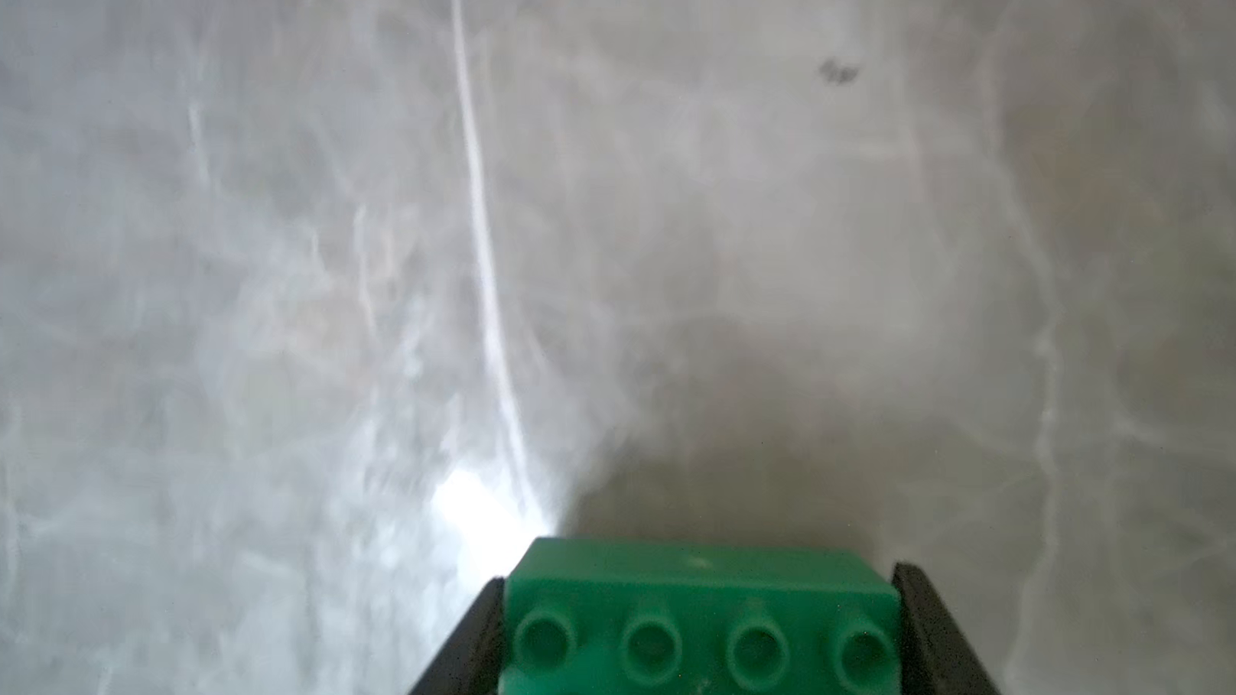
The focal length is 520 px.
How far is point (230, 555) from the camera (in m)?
0.121
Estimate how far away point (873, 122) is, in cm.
10.6
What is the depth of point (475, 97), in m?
0.114
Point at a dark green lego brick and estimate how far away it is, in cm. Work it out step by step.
Pixel: (691, 660)
Endpoints: (506, 658), (898, 658)
Size in pixels = 898 − 506 = 392 px
Actual size ≈ 5.7 cm
Distance = focal length × actual size ÷ size in pixels = 520 × 5.7 ÷ 392 = 7.6 cm
